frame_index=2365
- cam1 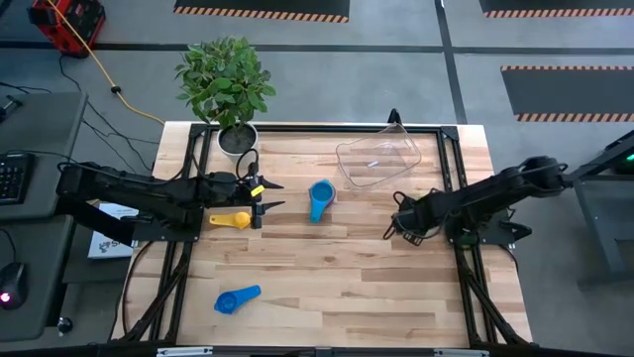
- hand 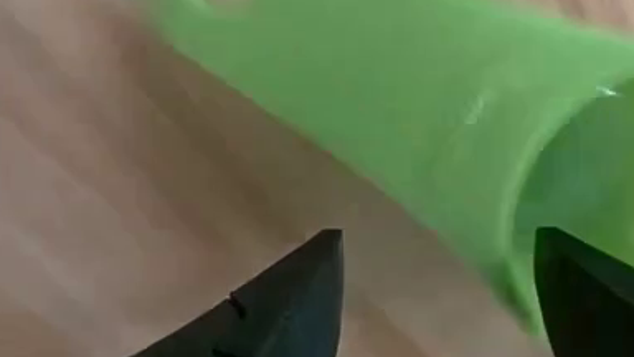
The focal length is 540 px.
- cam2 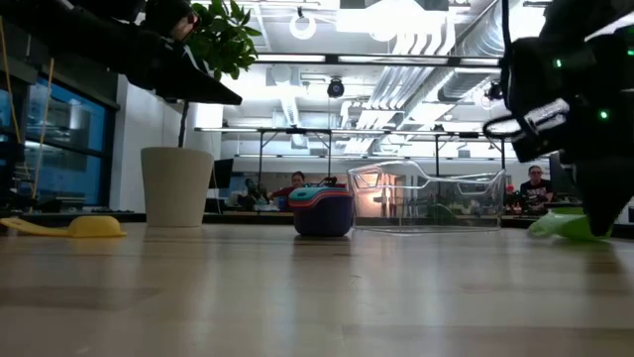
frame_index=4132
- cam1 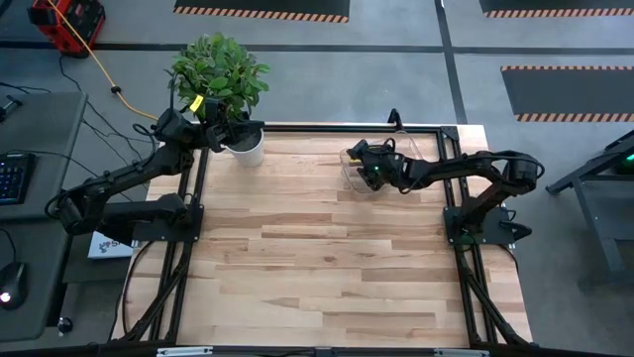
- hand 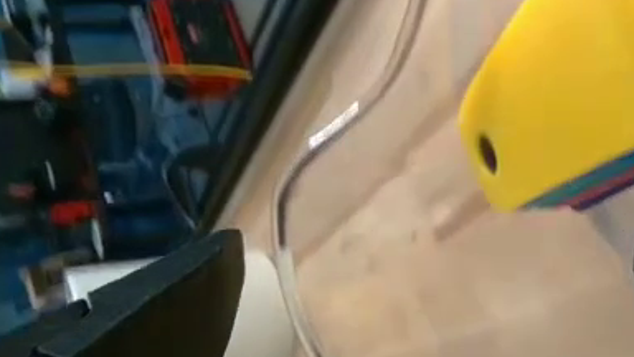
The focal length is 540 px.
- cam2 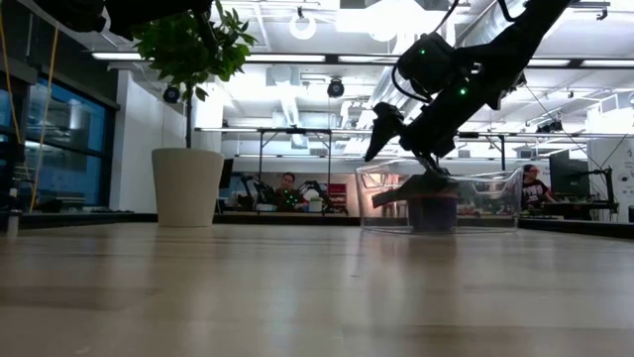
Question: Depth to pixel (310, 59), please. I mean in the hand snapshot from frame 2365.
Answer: 10.7 cm, roughly.

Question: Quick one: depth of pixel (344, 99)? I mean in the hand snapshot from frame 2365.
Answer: It's roughly 10.8 cm from the lens.

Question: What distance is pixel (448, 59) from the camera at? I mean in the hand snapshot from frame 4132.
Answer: About 22.5 cm from the camera.

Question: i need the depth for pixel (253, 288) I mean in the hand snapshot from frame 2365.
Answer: 8.0 cm, roughly.

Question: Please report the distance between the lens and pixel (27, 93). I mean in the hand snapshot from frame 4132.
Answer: It's about 222.0 cm away.

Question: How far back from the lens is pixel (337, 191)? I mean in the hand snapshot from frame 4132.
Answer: Maybe 33.2 cm.

